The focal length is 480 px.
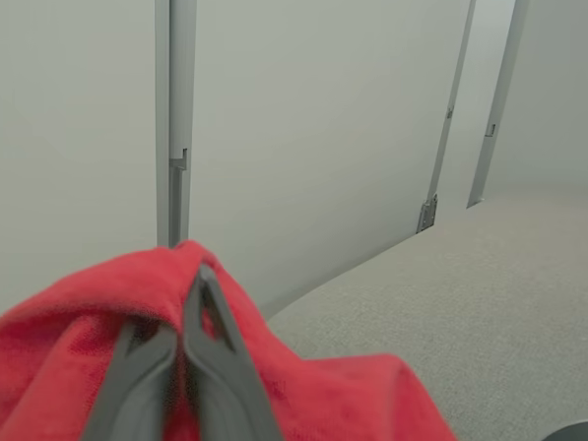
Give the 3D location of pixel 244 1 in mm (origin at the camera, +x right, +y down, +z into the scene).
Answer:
(-75, -329, 740)

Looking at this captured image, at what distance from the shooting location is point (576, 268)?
75.3 centimetres

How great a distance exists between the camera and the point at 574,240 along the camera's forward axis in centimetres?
86.2

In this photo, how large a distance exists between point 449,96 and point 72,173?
1.191 meters

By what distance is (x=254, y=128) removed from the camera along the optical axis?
2.730 ft

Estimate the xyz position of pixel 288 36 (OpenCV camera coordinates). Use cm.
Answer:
(-1.2, -30.8, 84.1)

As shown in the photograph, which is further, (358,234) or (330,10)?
(358,234)

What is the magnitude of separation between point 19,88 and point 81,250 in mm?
217

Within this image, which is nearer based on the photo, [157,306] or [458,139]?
[157,306]

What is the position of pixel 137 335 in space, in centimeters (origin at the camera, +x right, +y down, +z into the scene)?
(-2.8, 2.1, 8.3)

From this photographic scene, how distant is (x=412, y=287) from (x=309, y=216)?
426mm

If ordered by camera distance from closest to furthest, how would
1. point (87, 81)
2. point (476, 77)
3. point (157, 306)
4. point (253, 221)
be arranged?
point (157, 306), point (87, 81), point (253, 221), point (476, 77)

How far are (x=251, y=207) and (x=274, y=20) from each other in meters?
0.311

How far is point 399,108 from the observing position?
125.0 centimetres

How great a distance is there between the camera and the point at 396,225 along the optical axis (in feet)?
4.713

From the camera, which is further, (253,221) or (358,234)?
(358,234)

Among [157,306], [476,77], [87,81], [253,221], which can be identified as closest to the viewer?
[157,306]

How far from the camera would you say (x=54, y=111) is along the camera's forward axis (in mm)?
519

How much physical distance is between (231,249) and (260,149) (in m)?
0.184

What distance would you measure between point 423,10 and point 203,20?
0.694 m

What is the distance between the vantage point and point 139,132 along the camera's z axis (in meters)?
0.631

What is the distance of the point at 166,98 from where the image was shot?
0.658 metres

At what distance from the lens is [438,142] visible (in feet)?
4.949
